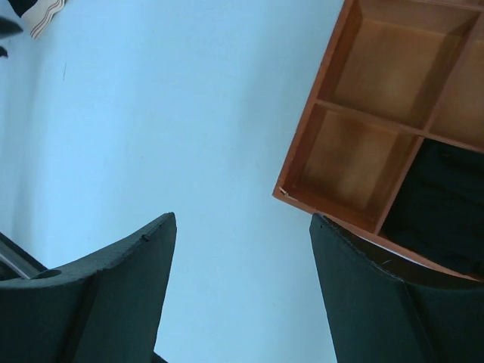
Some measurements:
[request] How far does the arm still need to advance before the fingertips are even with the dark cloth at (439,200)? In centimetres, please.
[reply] 4.3 centimetres
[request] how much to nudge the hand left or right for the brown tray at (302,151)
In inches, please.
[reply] right: 2.2 inches
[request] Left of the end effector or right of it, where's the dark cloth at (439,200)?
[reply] right
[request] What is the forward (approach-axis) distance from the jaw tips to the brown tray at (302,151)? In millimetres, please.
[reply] 108 millimetres
